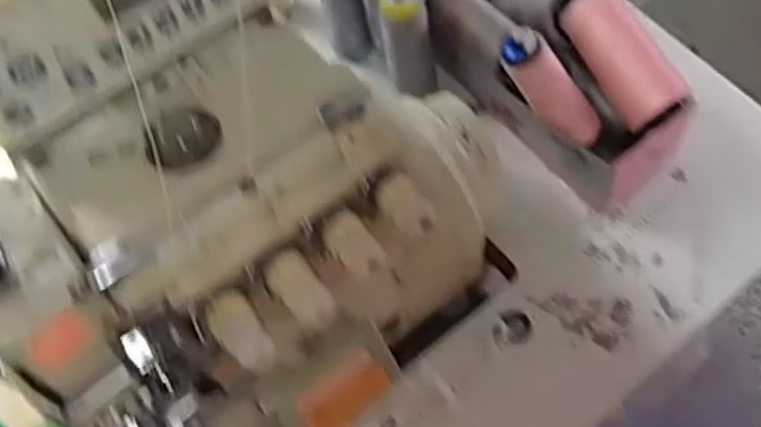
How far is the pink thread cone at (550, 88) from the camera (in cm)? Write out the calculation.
Edge pixels: (509, 35), (591, 148)
Physical size ≈ 9.7 cm
Size in pixels = sqrt((591 - 509)^2 + (148 - 35)^2) = 140 px
Focal length ≈ 720 px
Depth = focal length * physical size / size in pixels = 720 * 9.7 / 140 = 49.9 cm
